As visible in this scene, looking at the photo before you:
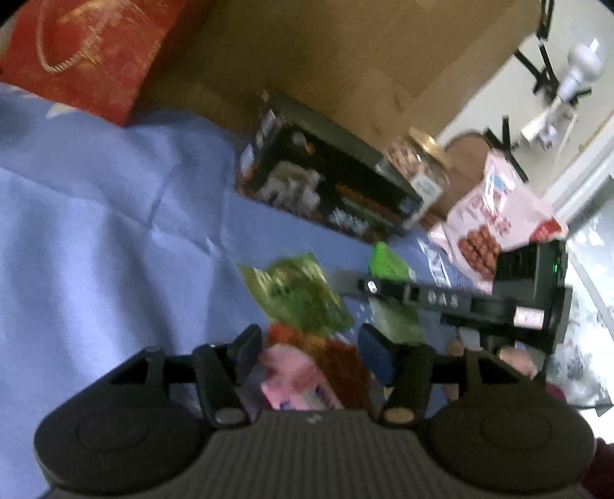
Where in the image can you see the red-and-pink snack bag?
(307, 369)

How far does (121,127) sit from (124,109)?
0.017 m

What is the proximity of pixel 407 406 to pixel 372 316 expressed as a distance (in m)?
0.180

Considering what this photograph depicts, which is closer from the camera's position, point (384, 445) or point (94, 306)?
point (384, 445)

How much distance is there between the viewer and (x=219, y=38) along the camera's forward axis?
25.8 cm

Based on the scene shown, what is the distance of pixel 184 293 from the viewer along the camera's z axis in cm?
15.1

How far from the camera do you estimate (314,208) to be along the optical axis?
0.931ft

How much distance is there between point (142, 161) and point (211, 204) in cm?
7.0

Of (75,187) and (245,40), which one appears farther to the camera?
(245,40)

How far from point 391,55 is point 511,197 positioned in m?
0.322

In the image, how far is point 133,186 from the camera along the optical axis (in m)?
0.170

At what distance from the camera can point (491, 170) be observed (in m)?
0.437

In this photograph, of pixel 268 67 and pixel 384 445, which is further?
pixel 268 67

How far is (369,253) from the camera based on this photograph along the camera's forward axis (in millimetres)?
330

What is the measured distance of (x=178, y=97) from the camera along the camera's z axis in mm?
293

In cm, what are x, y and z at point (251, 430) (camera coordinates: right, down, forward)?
(-1.4, 3.7, 5.5)

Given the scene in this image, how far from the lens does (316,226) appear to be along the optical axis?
294 millimetres

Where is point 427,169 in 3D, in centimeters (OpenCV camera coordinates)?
(16.0, -13.4, 36.7)
